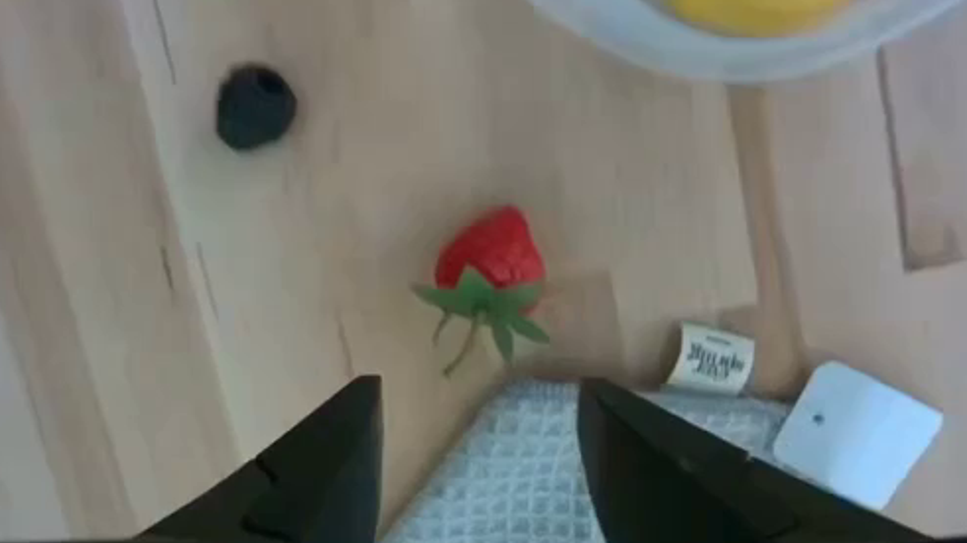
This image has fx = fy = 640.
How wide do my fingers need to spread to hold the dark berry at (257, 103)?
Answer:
Around 2.4 cm across.
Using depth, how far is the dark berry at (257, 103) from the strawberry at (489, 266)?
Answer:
I get 8.5 cm.
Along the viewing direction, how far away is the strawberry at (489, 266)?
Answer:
Roughly 19.6 cm from the viewpoint.
